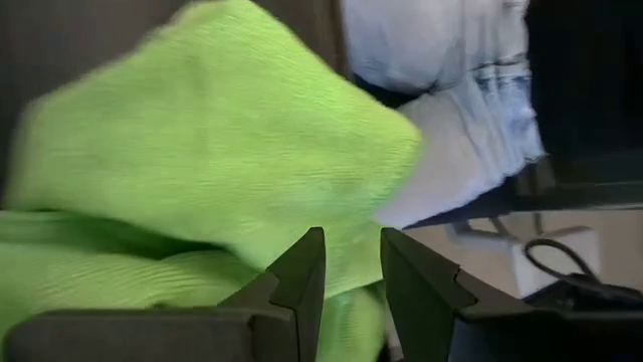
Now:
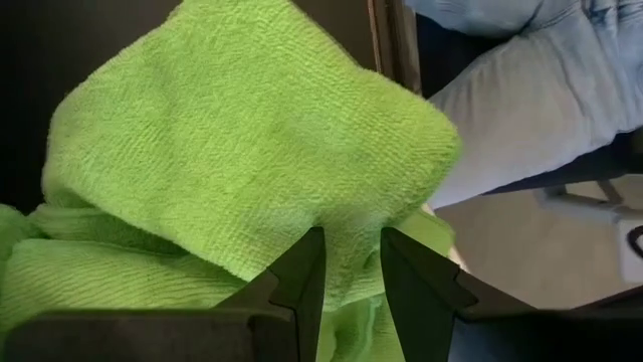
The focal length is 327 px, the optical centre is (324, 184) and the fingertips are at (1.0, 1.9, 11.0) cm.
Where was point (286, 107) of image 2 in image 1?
[291, 107]
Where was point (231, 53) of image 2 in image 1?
[236, 60]
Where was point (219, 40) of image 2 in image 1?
[223, 48]
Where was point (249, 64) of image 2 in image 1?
[253, 69]
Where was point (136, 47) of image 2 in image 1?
[142, 54]
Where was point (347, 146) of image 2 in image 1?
[340, 142]
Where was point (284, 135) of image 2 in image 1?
[289, 133]
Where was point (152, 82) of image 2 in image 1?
[164, 86]
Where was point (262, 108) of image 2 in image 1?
[269, 108]
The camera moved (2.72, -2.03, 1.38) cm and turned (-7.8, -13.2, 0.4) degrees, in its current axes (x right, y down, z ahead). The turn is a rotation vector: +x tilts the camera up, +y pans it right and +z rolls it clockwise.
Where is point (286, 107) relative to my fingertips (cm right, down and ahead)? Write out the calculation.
Same point in image 1: (291, 107)
Lens distortion: small
Corrected for the turn = (291, 107) rotated by (7.8, 13.2, -0.4) degrees = (366, 58)
Disparity in x = 366 − 286 = 80 px
Pixels from centre = 366 − 324 = 42 px
Depth = (focal length × move right − pixels from centre × move ahead) / disparity = (327 × 2.72 − 42 × 1.38) / 80 = (889.44 − 57.96) / 80 = 831.48 / 80 = 10.4 cm
Right of the camera = (x − centre x) × depth / focal length = (286 − 324) × 10.4 / 327 = -1.2 cm
Down from the camera = (y − centre y) × depth / focal length = (107 − 184) × 10.4 / 327 = -2.4 cm
From the fingertips = (right, down, depth) − fingertips = (-1.2, -2.4, 10.4) − (1.0, 1.9, 11.0) = (-2.2, -4.3, -0.6) cm
Would closing now pinch that exact spot? no
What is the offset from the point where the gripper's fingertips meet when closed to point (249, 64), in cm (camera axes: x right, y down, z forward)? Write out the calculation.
Same point in image 1: (253, 69)
Lens distortion: small
Corrected for the turn = (253, 69) rotated by (7.8, 13.2, -0.4) degrees = (327, 20)
Disparity in x = 327 − 249 = 78 px
Pixels from centre = 327 − 324 = 3 px
Depth = (focal length × move right − pixels from centre × move ahead) / disparity = (327 × 2.72 − 3 × 1.38) / 78 = (889.44 − 4.14) / 78 = 885.3 / 78 = 11.3 cm
Right of the camera = (x − centre x) × depth / focal length = (249 − 324) × 11.3 / 327 = -2.6 cm
Down from the camera = (y − centre y) × depth / focal length = (64 − 184) × 11.3 / 327 = -4.1 cm
From the fingertips = (right, down, depth) − fingertips = (-2.6, -4.1, 11.3) − (1.0, 1.9, 11.0) = (-3.6, -6.0, 0.3) cm
Would closing now pinch that exact spot? no
